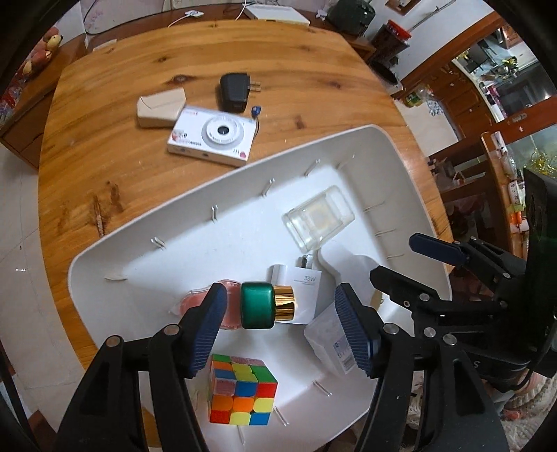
1. How far from the camera would you say the labelled white packet at (331,344) is, in meters? No need to be exact.
Estimated at 0.17 metres.
2. Is there a colour cube in this image? True or false?
True.
3. the depth at the spot at pixel (257,164), in meters? No need to be exact.
Roughly 0.14 metres from the viewpoint.
